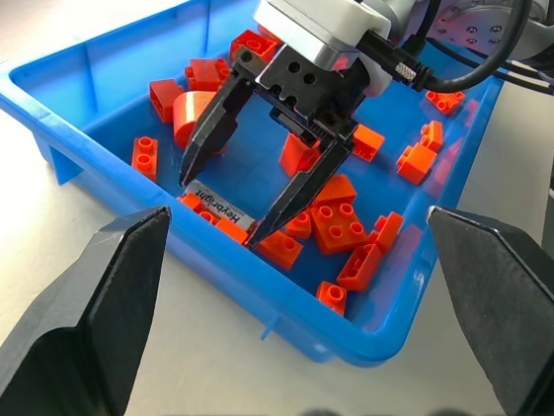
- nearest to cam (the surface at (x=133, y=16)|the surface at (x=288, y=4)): The surface at (x=288, y=4).
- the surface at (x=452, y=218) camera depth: 9 cm.
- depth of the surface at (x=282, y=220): 21 cm.
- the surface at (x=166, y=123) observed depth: 26 cm.
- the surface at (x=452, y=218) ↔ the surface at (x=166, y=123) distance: 21 cm.
